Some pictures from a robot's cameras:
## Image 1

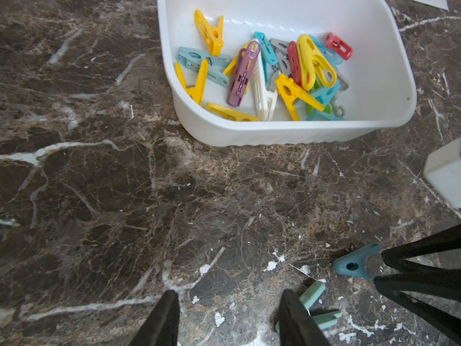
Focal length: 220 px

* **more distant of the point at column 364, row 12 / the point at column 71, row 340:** the point at column 364, row 12
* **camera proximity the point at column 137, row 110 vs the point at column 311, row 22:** the point at column 137, row 110
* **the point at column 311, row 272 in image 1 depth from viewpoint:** 0.211 metres
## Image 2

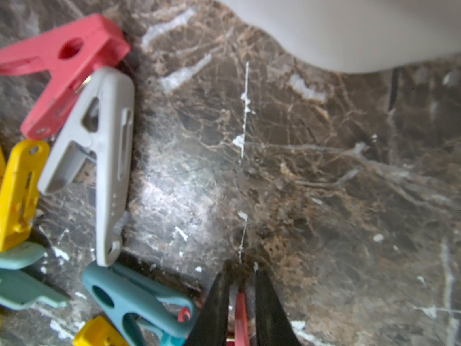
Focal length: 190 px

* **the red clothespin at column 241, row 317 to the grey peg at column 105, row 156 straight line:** 0.091 metres
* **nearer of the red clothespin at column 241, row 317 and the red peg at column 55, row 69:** the red peg
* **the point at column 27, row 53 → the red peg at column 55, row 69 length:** 0.011 metres
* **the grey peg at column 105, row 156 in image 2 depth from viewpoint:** 0.077 metres
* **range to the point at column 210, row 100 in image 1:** 0.221 metres
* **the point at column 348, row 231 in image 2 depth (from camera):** 0.084 metres
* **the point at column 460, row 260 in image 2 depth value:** 0.080 metres
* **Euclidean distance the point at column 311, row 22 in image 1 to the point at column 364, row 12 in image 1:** 0.055 metres
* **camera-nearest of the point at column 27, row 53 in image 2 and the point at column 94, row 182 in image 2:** the point at column 27, row 53 in image 2
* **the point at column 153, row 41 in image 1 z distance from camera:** 0.220 metres
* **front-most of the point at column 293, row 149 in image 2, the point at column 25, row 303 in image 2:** the point at column 293, row 149 in image 2
